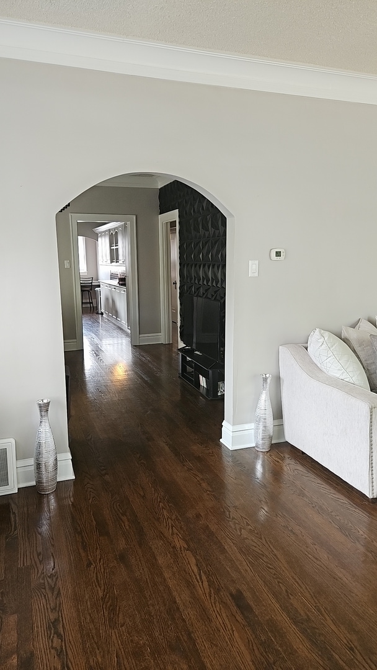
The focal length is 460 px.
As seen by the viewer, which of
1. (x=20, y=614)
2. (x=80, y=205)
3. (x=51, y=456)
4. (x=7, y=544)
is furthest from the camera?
(x=80, y=205)

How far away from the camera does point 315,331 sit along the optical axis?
326 cm

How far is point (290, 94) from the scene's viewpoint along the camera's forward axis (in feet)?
10.6

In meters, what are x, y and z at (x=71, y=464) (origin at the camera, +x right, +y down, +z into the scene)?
(-0.77, 0.85, 3.05)

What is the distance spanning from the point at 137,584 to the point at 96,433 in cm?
186

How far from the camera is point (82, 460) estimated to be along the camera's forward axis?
3322 millimetres

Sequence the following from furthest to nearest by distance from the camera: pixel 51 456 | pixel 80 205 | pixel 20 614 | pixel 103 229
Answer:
pixel 103 229, pixel 80 205, pixel 51 456, pixel 20 614

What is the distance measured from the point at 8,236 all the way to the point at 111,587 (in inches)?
77.3

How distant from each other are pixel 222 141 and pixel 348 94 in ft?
3.50

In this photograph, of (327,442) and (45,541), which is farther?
(327,442)

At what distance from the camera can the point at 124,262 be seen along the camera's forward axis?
29.2 feet

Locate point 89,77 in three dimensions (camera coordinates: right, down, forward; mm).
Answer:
(-593, -1545, 2785)

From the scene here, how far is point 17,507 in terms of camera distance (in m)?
2.70

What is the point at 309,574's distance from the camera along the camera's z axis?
2.12 metres

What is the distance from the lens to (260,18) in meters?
2.49

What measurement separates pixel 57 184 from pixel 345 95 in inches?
86.1

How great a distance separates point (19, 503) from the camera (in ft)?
9.02

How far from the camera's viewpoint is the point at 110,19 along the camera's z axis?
2.49 meters

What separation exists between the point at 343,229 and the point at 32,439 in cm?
270

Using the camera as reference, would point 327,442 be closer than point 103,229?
Yes

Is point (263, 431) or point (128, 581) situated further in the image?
point (263, 431)

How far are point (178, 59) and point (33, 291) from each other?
5.59 ft

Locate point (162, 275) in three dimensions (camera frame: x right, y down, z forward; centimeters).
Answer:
(-41, -95, 743)
